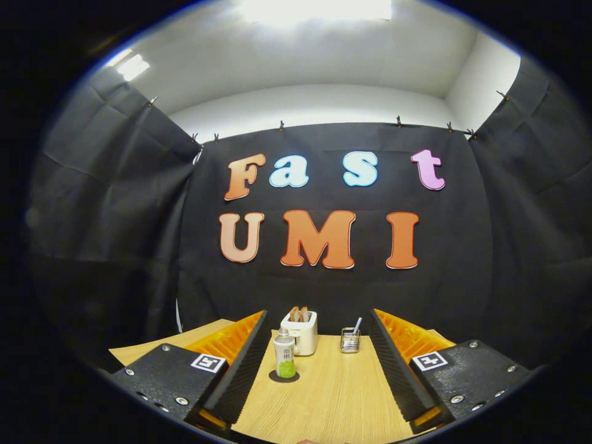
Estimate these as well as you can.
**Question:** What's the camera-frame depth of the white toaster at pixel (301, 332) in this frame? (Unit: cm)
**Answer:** Somewhere near 58.6 centimetres.

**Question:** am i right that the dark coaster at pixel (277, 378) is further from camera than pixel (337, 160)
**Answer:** no

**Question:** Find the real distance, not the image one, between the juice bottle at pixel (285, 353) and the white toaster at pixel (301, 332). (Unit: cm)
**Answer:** Roughly 16.4 centimetres in a straight line.

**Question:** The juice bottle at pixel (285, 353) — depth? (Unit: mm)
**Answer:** It's 432 millimetres away.

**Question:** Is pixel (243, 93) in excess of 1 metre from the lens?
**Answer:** yes

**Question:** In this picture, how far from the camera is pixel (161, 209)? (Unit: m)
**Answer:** It's 1.156 metres away.

